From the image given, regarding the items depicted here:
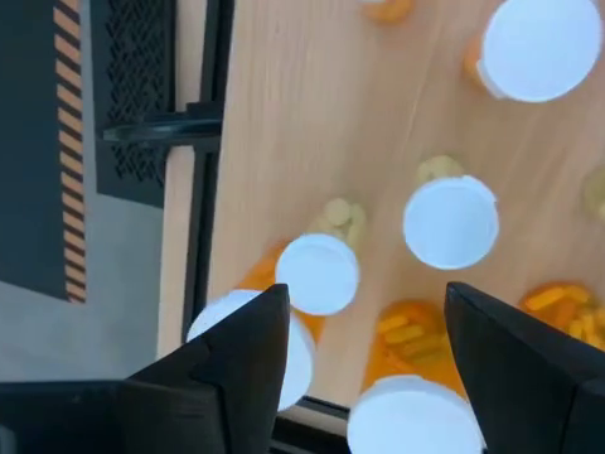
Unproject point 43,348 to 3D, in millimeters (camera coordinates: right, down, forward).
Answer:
(-1017, 480, 1660)

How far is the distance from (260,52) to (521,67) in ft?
0.360

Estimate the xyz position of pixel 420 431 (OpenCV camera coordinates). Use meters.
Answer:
(0.039, 0.068, 0.132)

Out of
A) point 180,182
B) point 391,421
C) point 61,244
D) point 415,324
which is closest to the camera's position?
point 391,421

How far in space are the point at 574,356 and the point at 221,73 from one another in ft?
0.638

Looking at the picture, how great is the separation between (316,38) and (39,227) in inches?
61.28

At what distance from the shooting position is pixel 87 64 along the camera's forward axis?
119.0cm

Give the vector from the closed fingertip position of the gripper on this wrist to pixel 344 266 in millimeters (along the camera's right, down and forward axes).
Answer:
(-6, -9, 4)

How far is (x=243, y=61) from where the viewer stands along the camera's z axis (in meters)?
0.175

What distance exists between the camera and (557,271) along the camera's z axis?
17.0 cm

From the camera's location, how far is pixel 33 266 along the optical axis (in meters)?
1.504

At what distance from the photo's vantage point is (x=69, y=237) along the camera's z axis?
1.422m

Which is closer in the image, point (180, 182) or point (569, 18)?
point (569, 18)

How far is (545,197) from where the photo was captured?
0.162m

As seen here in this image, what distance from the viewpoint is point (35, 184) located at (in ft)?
4.525

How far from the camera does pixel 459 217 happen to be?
0.110 metres

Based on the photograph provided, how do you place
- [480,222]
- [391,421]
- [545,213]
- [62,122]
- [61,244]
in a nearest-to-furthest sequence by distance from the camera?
1. [480,222]
2. [391,421]
3. [545,213]
4. [62,122]
5. [61,244]

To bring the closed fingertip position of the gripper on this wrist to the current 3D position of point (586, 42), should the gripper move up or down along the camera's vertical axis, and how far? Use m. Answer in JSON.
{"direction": "up", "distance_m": 0.063}

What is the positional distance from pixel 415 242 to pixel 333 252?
0.079 ft

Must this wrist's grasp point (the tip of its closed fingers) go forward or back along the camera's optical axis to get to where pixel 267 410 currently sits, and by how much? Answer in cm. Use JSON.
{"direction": "back", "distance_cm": 2.5}

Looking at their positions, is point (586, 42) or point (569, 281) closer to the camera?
point (586, 42)

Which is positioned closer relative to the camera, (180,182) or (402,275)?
(402,275)

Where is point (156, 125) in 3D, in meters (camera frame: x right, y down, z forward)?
(-0.070, -0.049, 0.201)

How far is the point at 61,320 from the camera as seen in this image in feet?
5.177

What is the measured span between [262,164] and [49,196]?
4.729 feet

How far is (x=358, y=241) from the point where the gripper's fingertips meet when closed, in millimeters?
83

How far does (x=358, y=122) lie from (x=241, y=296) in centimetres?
8.7
